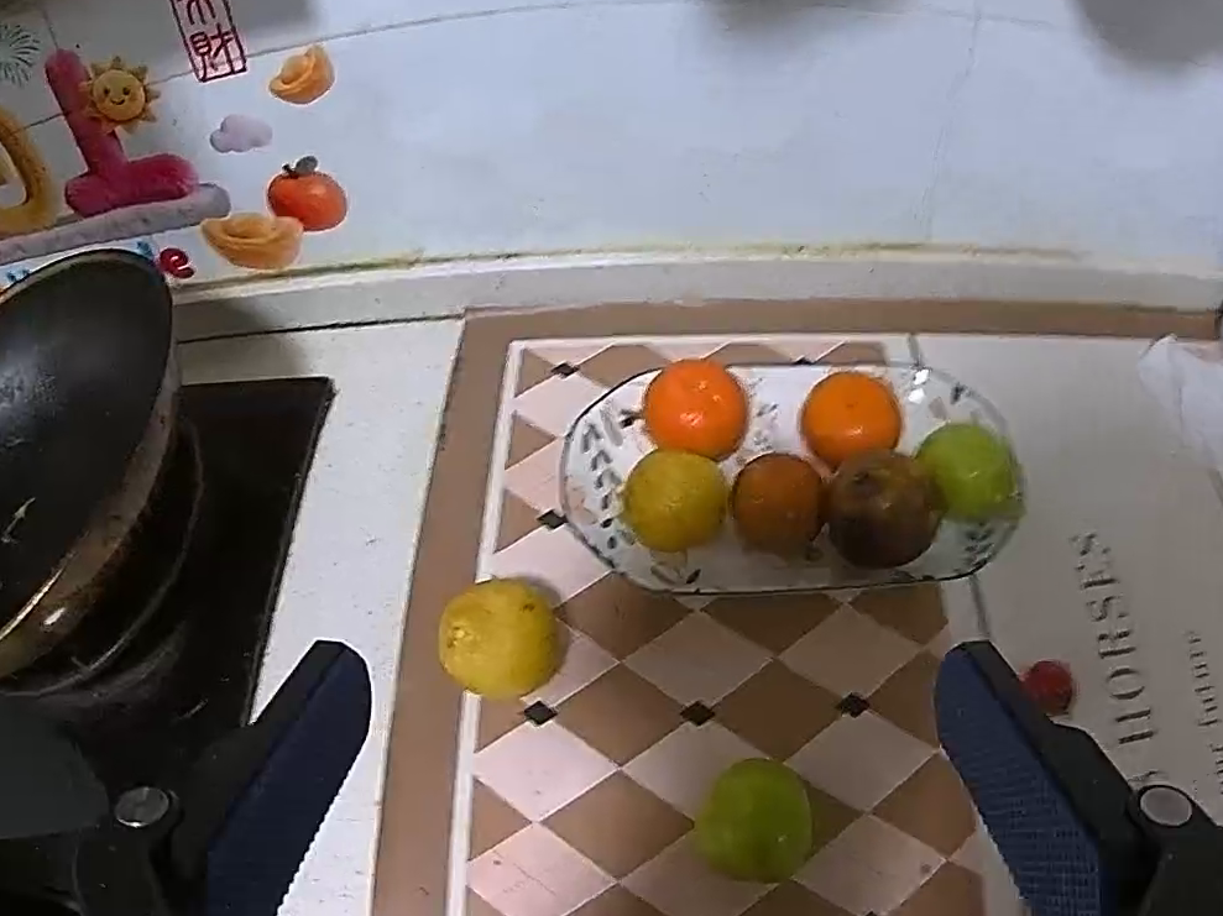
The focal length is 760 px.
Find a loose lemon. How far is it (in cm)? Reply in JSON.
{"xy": [498, 636], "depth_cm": 34.6}
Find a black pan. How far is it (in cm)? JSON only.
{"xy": [14, 460], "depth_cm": 40.2}
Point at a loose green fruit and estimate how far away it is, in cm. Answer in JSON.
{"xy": [752, 818], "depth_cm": 29.9}
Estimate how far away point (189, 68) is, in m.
0.383
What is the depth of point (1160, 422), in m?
0.476
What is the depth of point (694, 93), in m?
0.429
